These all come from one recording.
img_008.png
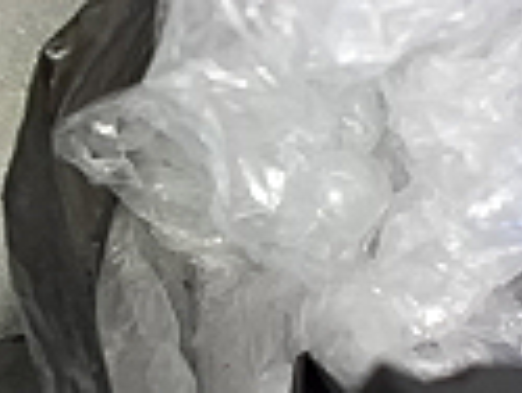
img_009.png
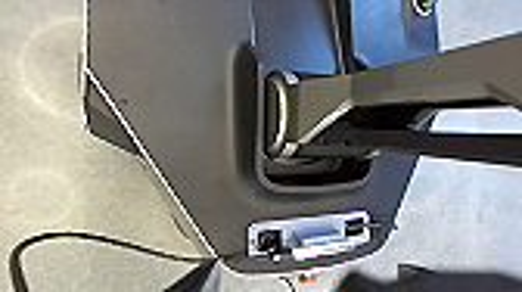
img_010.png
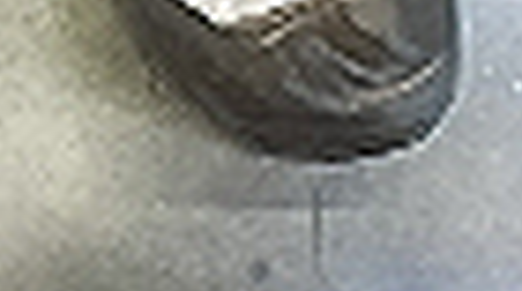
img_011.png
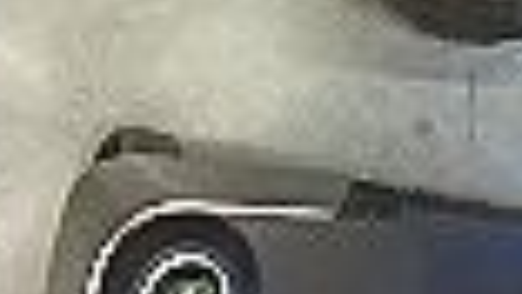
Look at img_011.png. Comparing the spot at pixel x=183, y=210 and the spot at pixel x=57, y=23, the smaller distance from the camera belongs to the spot at pixel x=183, y=210.
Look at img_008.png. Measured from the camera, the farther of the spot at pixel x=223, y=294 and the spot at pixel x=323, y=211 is the spot at pixel x=223, y=294.
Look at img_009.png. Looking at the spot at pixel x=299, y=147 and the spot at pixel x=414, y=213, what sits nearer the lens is the spot at pixel x=299, y=147.
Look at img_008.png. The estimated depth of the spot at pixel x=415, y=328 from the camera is twelve centimetres.
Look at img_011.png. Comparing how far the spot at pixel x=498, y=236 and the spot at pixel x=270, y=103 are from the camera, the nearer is the spot at pixel x=498, y=236.
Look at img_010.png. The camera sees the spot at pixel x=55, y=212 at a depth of sixty centimetres.
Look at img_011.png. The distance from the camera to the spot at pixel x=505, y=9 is sixty-one centimetres.
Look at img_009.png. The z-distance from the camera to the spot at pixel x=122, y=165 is sixty-seven centimetres.
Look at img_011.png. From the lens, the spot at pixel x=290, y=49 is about seventy-two centimetres away.
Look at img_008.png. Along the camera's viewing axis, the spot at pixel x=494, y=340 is fourteen centimetres out.
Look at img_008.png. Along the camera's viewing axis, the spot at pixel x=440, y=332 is twelve centimetres out.
